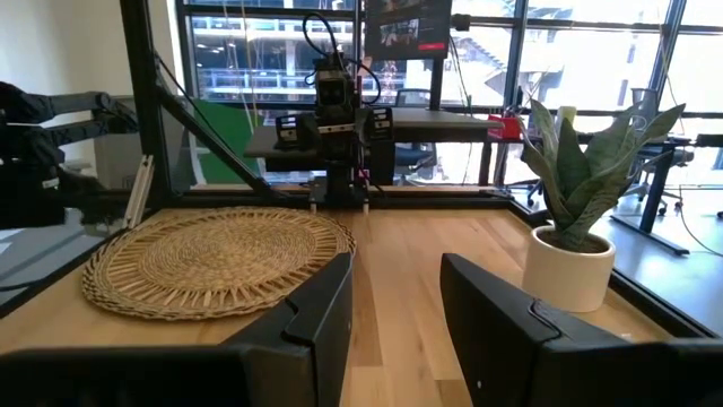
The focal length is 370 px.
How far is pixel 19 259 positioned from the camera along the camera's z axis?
52.8cm

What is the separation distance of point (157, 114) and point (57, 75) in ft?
8.117

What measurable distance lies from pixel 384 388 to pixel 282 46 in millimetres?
3265

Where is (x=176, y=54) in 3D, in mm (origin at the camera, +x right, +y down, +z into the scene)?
(-1668, -1293, 3143)

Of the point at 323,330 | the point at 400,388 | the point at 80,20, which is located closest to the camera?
the point at 323,330

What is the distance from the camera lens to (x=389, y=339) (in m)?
0.381

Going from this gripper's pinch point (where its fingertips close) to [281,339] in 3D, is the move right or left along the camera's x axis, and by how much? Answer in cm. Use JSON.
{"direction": "left", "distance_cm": 2.5}

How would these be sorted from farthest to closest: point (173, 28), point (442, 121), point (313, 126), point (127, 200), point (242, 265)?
point (173, 28), point (442, 121), point (127, 200), point (313, 126), point (242, 265)

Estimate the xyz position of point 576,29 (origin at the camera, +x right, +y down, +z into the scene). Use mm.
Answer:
(1839, -1553, 3234)

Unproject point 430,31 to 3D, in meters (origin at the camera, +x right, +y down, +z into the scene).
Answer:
(0.183, -0.519, 1.094)

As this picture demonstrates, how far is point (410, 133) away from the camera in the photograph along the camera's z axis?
1098mm

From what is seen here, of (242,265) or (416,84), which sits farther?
(416,84)

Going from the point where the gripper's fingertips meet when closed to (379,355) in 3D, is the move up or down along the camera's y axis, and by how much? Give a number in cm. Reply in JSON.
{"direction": "down", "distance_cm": 12.9}

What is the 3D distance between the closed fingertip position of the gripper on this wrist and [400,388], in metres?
0.254

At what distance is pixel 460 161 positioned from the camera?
329.4 centimetres

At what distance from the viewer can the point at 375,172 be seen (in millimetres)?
1102

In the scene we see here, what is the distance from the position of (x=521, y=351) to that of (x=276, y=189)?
77.2 cm

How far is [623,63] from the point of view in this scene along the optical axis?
10.890 ft

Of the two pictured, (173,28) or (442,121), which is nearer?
(442,121)

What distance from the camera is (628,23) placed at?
3.228m

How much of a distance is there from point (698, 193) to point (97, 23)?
512.3 cm

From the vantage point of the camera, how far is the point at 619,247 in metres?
2.738

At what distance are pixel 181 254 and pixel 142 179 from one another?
0.816 ft

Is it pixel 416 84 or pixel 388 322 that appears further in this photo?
pixel 416 84

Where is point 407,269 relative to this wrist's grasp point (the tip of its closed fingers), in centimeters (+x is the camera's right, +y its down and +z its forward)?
(4.3, 7.5, 41.8)

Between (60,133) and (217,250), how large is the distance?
490 millimetres

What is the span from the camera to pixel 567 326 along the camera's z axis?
0.213 feet
